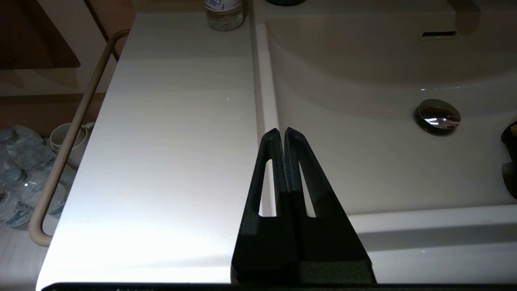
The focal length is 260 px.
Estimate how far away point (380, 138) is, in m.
0.424
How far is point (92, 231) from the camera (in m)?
0.259
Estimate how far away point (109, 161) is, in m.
0.306
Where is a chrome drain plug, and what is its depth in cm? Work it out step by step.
Location: (437, 115)
Edge pixels: (420, 104), (454, 129)
Size in the image = sqrt((454 - 420)^2 + (129 - 104)^2) = 42 px
Real size ≈ 6.7 cm
Depth = focal length * real size / size in the image = 260 * 6.7 / 42 = 41.5 cm
